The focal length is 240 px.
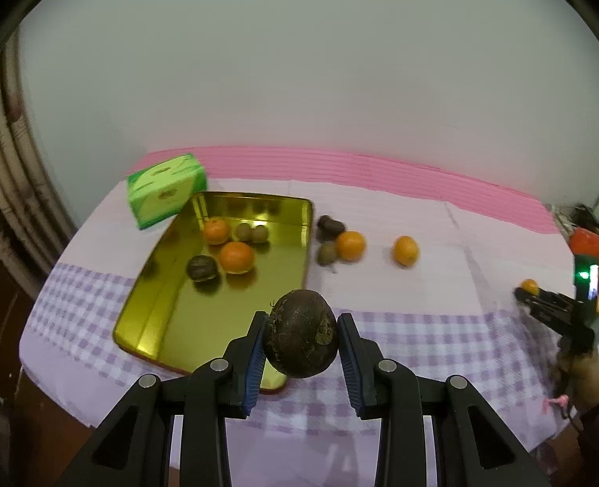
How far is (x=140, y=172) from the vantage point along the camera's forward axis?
0.348 metres

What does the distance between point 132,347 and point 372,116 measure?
1.899 ft

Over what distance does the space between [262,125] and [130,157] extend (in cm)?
42.6

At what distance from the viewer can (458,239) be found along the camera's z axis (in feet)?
1.155

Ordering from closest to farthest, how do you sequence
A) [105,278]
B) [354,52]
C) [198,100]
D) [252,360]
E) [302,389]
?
[252,360] < [302,389] < [105,278] < [354,52] < [198,100]

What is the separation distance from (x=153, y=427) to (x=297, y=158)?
507mm

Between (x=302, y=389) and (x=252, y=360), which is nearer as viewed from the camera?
(x=252, y=360)

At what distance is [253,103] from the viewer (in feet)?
1.533

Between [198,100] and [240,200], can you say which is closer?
[240,200]

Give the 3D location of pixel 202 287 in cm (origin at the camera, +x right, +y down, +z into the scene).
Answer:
(-11.6, 5.2, 27.1)

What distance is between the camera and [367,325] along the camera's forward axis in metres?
0.247

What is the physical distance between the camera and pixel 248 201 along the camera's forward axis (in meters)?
0.329

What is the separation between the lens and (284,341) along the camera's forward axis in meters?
0.099

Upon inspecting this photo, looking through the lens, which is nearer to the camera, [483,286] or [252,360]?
[252,360]

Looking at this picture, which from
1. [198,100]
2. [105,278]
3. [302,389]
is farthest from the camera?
[198,100]

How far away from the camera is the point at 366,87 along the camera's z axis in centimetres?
41.8

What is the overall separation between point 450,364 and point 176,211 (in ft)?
1.451

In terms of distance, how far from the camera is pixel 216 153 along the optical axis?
515 millimetres

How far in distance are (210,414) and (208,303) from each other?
0.720ft

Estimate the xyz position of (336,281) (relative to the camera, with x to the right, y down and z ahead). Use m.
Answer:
(0.044, 0.046, 0.287)

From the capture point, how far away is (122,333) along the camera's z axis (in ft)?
0.613

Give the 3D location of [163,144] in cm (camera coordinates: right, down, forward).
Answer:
(-36.4, -27.0, 54.4)

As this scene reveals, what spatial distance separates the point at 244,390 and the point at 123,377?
0.228m
